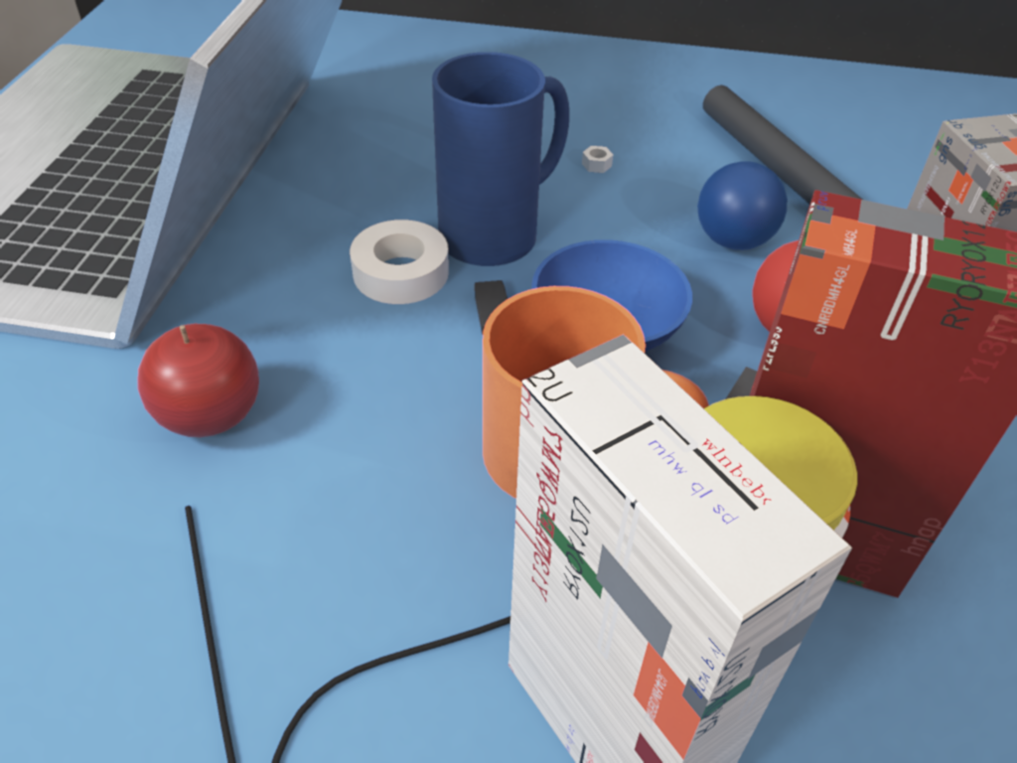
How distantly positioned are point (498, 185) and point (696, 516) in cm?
34.8

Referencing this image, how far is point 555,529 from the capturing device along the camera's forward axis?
285 millimetres

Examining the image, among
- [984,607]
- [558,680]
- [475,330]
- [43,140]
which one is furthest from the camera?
[43,140]

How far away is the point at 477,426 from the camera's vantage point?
1.598 ft

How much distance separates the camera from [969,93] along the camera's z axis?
754mm

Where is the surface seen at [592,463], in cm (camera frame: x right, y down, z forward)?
(2.3, 2.2, 24.4)

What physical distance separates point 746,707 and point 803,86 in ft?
2.034

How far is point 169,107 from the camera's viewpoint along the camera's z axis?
685 mm

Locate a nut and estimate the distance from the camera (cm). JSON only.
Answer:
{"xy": [597, 159], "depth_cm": 65.4}

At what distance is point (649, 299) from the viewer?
55.1 centimetres

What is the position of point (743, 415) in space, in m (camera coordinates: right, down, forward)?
(0.090, 0.013, 0.344)

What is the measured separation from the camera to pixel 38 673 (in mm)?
385

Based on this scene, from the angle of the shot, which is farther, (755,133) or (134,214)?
(755,133)

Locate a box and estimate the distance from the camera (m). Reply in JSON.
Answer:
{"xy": [653, 566], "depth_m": 0.237}

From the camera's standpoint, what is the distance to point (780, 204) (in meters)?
0.565

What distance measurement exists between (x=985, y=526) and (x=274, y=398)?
1.236 feet

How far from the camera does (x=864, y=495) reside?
0.380 metres

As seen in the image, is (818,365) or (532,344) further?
(532,344)

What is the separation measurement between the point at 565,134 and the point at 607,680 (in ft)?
1.299
